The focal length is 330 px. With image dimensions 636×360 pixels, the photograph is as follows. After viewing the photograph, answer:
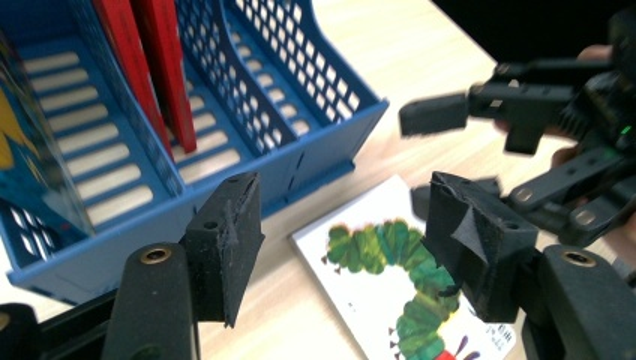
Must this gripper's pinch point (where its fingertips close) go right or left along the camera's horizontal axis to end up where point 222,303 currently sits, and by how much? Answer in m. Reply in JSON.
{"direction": "left", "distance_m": 0.032}

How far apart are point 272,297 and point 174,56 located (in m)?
0.185

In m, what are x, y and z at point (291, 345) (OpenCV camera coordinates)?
(-0.018, 0.124, 0.241)

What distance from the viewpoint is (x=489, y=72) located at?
483mm

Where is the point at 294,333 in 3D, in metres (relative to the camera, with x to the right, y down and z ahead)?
(-0.016, 0.118, 0.246)

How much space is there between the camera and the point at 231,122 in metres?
0.317

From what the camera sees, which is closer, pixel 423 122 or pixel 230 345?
pixel 423 122

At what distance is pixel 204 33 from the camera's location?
0.926 ft

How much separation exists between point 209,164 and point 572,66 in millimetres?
269

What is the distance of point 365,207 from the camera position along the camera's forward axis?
0.299 metres

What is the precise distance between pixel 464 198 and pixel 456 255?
0.016 metres

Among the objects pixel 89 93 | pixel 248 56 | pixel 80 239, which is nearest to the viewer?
pixel 80 239

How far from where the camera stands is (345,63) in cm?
27.7

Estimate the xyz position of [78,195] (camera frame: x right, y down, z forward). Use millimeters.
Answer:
(-184, 13, 250)

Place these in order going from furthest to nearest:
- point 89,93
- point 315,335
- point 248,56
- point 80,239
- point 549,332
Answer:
1. point 248,56
2. point 89,93
3. point 315,335
4. point 80,239
5. point 549,332

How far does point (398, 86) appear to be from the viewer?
41.4 centimetres

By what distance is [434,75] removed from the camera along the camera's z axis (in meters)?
0.444

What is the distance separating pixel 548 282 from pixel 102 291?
0.245m

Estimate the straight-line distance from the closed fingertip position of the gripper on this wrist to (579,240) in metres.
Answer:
0.102

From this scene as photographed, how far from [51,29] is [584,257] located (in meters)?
0.421

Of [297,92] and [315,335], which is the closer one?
[315,335]

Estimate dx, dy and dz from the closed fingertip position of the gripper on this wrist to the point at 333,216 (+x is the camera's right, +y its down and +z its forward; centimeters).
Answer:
(0.5, 2.6, 17.3)

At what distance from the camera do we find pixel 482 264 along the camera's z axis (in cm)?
7.7

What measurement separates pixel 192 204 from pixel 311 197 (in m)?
0.136

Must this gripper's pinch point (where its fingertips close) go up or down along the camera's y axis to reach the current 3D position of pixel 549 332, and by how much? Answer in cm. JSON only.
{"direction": "down", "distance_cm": 2.3}

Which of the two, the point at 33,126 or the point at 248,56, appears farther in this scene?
the point at 248,56

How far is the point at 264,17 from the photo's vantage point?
36.0 centimetres
